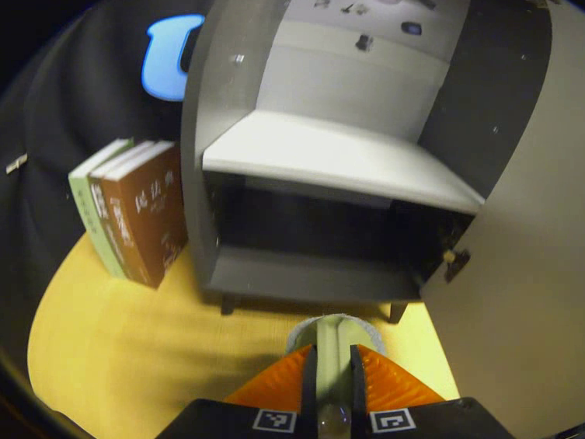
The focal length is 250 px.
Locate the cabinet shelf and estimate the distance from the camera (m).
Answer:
(334, 158), 0.291 m

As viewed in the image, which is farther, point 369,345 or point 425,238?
point 425,238

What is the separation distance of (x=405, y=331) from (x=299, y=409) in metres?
0.462

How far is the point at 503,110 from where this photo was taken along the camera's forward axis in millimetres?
224

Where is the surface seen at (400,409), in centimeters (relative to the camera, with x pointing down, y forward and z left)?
(7.5, 5.6, -3.4)

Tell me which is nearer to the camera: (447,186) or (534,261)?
(534,261)

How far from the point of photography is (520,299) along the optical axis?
16.5 cm

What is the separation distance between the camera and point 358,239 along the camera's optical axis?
0.458 meters

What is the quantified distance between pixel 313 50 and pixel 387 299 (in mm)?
529

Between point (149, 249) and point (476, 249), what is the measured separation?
52.1 cm

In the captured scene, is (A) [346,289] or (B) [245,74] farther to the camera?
(A) [346,289]

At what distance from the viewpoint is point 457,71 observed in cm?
33.0

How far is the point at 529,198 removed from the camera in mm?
176

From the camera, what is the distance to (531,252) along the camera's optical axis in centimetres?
16.5

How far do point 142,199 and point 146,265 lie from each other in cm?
13.4

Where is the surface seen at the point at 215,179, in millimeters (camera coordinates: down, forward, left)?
(-59, 305, 99)

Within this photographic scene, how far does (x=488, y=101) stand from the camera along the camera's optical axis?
255 millimetres

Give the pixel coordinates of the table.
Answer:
(132, 352)

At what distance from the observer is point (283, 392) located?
7.8 centimetres
